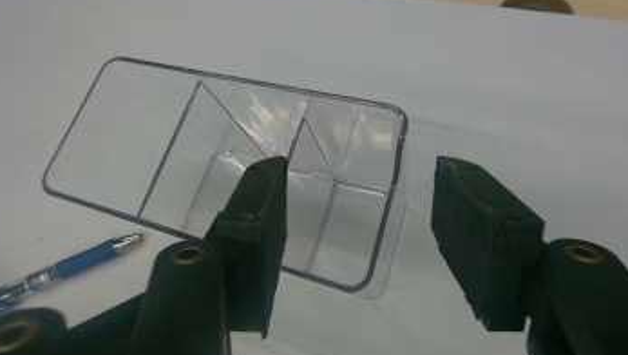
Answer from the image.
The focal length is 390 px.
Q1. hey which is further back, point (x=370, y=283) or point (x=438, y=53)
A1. Point (x=438, y=53)

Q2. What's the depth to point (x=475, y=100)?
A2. 23.1 centimetres

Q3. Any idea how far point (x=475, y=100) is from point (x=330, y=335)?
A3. 15.7 centimetres

